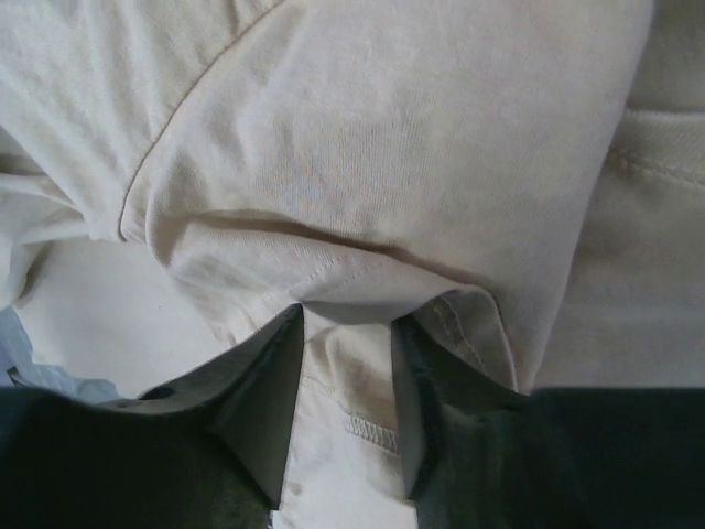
Check whether the distance from the camera to the point at column 590, row 364 is below 0.3 m. Reply YES or NO.
YES.

How far is the point at column 381, row 83 from where the picture was taken, in m?
0.097 m.

how far away is the point at column 71, row 141 from the camera in this shot
Use m.
0.187 m.

Is the point at column 257, row 486 nearer the camera than the point at column 249, row 107, or is it the reverse?
The point at column 257, row 486.

The point at column 369, row 112 — depth, in m?
0.101 m.

Estimate depth: the point at column 247, row 511. Use m.
0.081 m.

